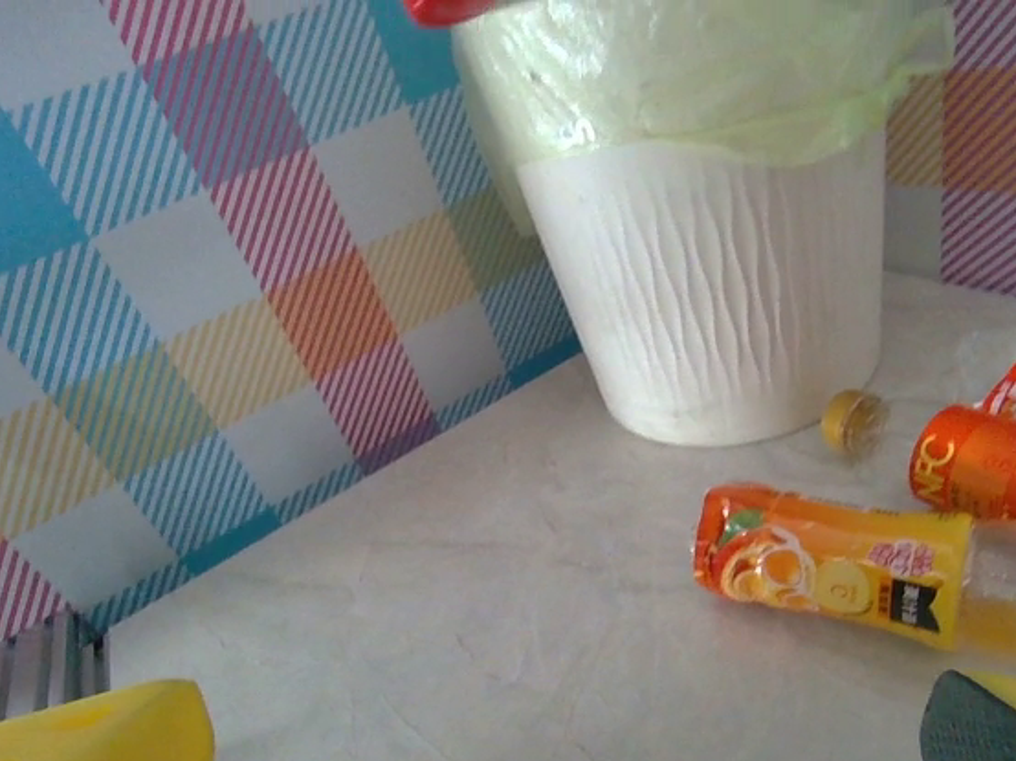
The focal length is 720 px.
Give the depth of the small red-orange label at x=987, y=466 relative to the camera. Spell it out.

thirty-five centimetres

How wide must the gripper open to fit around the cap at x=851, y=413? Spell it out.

three centimetres

